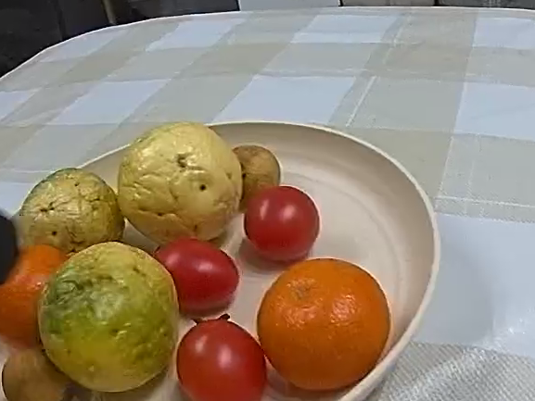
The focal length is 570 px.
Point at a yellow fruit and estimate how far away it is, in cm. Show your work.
Position in the image: (181, 172)
Edges: (118, 183), (240, 183)
Size in the image = 240 - 118 = 122 px
True size ≈ 5.0 cm
Distance from the camera = focal length × true size / size in the image = 570 × 5.0 / 122 = 23.4 cm
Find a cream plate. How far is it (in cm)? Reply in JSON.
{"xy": [376, 214], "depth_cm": 23.9}
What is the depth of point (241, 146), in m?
0.264
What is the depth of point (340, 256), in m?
0.228
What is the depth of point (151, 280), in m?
0.170
